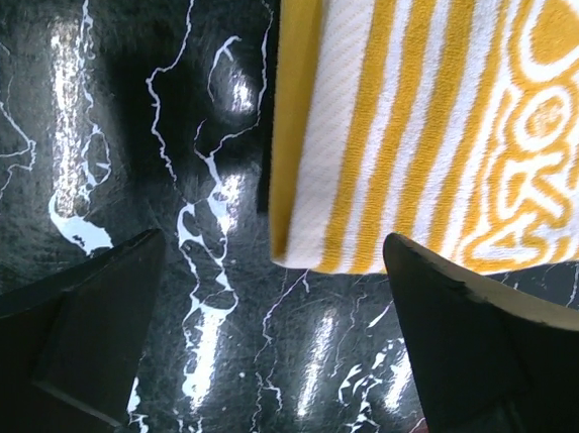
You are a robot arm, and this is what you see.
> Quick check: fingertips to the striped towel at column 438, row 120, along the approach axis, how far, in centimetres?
4.7 centimetres
